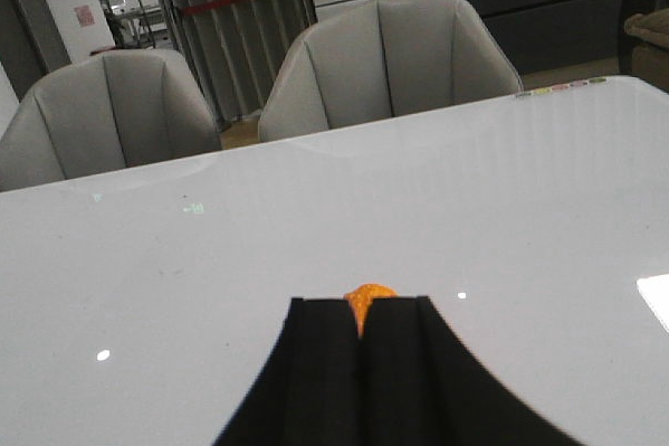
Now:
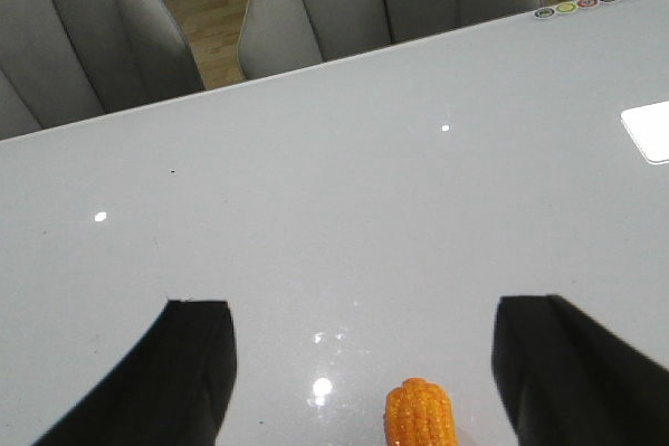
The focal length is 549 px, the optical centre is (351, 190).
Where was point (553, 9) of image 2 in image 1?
[530, 92]
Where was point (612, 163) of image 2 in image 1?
[572, 174]
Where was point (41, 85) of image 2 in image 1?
[83, 159]
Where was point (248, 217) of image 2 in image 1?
[245, 218]
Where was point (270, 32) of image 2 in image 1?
[289, 111]
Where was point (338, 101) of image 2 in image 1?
[340, 150]
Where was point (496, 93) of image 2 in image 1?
[477, 140]
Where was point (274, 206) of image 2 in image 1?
[270, 211]
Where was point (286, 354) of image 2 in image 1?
[261, 299]
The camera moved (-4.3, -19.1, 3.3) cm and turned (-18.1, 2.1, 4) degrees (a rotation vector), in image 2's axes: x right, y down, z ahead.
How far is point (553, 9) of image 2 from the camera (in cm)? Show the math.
Match in image 1: (530, 92)
Lens distortion: small
With the camera's turn undone = (530, 92) rotated by (18.1, -2.1, -4) degrees = (513, -116)
Parallax in y = -116 − 9 = -125 px
Pixels from centre = -116 − 190 = -306 px
Depth = (focal length × move down − pixels from centre × move ahead) / parallax = (549 × (-19.1) − (-306) × 3.3) / (-125) = (-10485.9 − (-1009.8)) / (-125) = -9476.1 / (-125) = 75.8 cm
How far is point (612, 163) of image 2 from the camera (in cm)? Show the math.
Match in image 1: (572, 174)
Lens distortion: small
With the camera's turn undone = (572, 174) rotated by (18.1, -2.1, -4) degrees = (555, -22)
Parallax in y = -22 − 163 = -185 px
Pixels from centre = -22 − 190 = -212 px
Depth = (focal length × move down − pixels from centre × move ahead) / parallax = (549 × (-19.1) − (-212) × 3.3) / (-185) = (-10485.9 − (-699.6)) / (-185) = -9786.3 / (-185) = 52.9 cm
